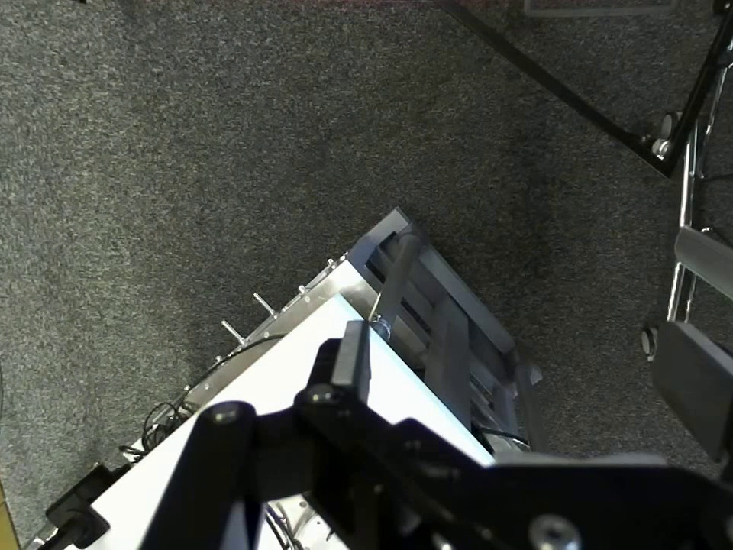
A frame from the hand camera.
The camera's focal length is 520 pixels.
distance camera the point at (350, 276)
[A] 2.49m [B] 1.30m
[B]
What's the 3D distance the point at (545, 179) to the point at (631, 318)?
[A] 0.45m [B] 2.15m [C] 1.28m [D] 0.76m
[A]
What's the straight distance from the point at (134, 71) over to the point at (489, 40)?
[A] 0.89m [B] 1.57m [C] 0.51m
[A]
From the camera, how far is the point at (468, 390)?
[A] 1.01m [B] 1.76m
[A]
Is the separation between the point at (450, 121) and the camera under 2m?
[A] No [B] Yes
[B]
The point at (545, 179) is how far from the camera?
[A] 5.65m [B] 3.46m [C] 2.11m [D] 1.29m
[D]
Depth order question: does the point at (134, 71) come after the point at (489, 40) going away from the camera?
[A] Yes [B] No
[A]
